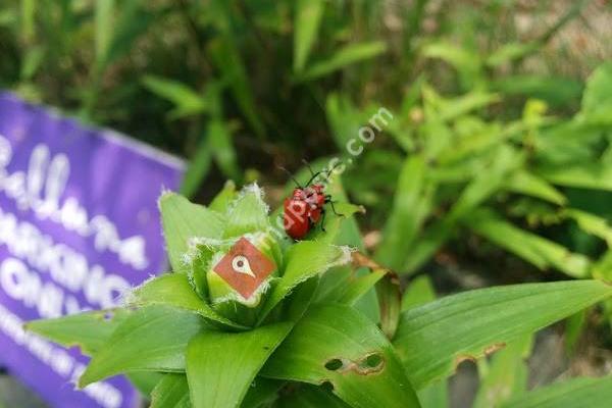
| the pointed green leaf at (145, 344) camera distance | 5 inches |
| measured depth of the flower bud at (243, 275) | 5 inches |
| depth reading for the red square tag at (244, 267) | 5 inches |
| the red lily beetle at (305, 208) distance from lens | 5 inches |
